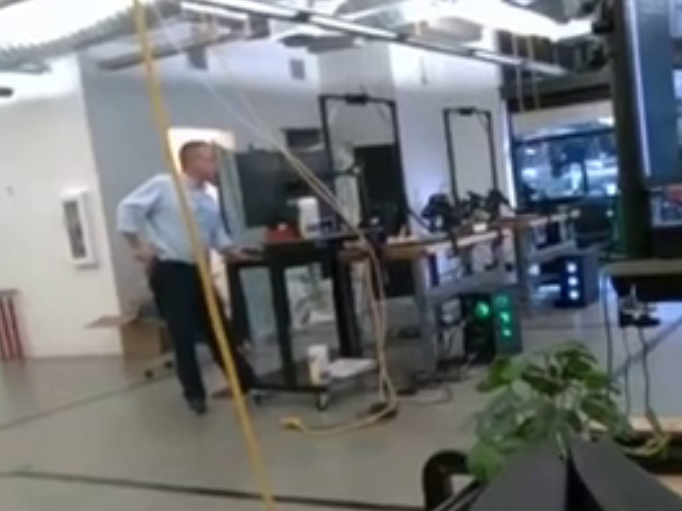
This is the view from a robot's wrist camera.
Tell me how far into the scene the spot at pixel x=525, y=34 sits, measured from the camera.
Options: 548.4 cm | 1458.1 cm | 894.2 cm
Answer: 548.4 cm
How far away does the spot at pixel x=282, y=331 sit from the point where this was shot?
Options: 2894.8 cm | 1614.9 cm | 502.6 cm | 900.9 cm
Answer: 502.6 cm
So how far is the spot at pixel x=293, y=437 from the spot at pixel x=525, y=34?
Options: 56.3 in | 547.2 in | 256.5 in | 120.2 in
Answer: 120.2 in
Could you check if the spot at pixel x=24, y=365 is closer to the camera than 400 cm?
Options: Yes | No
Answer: No
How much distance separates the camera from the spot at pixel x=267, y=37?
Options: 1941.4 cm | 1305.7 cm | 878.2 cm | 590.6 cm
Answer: 590.6 cm
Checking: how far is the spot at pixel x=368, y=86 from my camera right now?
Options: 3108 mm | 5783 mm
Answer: 5783 mm
